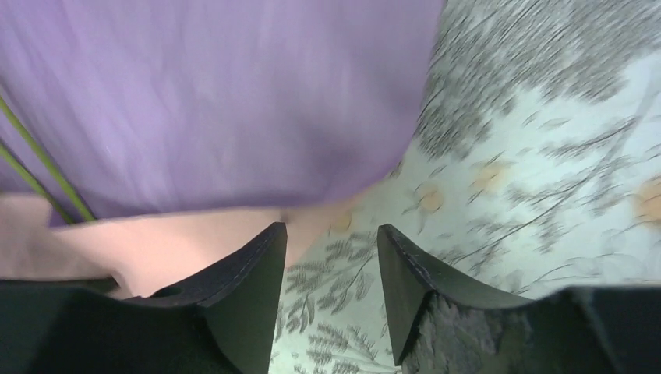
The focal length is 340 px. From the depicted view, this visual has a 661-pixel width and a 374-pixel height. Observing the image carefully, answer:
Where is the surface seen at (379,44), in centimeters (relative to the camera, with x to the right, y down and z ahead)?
(2.2, -7.2, 16.4)

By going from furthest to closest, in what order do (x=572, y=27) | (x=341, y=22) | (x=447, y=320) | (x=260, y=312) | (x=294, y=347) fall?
(x=294, y=347) → (x=341, y=22) → (x=572, y=27) → (x=260, y=312) → (x=447, y=320)

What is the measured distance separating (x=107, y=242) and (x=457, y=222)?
0.226 metres

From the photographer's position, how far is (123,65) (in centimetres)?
21.4

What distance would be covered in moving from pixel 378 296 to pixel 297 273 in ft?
0.158

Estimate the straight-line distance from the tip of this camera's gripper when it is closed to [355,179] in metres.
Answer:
0.039

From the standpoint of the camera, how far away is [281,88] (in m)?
0.183

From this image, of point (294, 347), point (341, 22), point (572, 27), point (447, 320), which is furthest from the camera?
point (294, 347)

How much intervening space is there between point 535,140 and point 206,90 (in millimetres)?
176

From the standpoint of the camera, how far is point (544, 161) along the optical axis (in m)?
0.150

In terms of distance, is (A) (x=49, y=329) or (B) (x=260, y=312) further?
(B) (x=260, y=312)

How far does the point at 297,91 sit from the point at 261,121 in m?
0.027

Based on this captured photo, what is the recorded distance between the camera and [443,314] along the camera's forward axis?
6.3 cm

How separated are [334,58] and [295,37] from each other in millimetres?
25

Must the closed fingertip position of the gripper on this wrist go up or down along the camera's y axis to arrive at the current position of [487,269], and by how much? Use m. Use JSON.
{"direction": "down", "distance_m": 0.020}

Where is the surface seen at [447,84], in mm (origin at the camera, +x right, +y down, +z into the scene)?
(53, -50, 158)

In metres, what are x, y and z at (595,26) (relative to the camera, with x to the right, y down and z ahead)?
(0.108, -0.068, 0.137)

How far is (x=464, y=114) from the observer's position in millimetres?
157

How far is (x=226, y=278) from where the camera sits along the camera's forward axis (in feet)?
0.280

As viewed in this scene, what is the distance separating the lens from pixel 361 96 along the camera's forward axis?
0.171 meters

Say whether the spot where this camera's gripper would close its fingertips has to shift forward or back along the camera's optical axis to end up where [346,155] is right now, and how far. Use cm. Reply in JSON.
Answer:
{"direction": "forward", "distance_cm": 2.8}

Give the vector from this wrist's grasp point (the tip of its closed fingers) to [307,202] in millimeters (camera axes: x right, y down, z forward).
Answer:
(-14, -12, 38)

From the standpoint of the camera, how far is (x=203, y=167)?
0.675 feet

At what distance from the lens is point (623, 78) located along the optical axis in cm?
13.7

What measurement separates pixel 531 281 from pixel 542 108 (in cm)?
8.0

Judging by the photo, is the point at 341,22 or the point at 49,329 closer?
the point at 49,329
